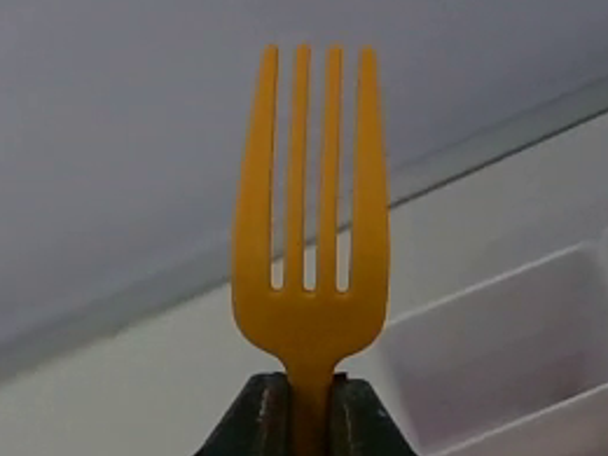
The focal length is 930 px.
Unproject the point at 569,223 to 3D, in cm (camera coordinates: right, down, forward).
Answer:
(14.7, -0.2, 51.0)

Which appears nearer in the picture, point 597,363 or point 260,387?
point 260,387

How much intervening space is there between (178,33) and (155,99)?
0.128ft

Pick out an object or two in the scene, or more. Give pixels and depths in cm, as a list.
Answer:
- yellow-orange fork [312,326]: 13.5 cm
- white compartment tray [527,340]: 37.9 cm

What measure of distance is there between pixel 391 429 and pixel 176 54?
0.348 meters

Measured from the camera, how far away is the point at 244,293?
0.136 m

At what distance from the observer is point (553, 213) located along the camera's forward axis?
51.5cm

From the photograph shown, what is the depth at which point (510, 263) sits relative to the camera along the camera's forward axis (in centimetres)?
50.3

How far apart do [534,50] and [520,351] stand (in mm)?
218

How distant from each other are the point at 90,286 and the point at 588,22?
32.7 centimetres

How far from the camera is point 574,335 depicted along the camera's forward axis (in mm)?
383

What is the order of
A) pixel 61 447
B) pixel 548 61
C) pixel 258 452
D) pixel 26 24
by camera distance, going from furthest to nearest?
1. pixel 548 61
2. pixel 61 447
3. pixel 26 24
4. pixel 258 452

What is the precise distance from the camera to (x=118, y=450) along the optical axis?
482mm

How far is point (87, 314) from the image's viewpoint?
1.774 ft

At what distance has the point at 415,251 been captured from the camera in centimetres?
51.7

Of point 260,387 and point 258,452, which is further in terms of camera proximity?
point 260,387

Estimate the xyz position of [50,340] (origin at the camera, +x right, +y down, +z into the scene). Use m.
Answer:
(-0.148, 0.066, 0.535)

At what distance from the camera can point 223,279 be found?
21.01 inches
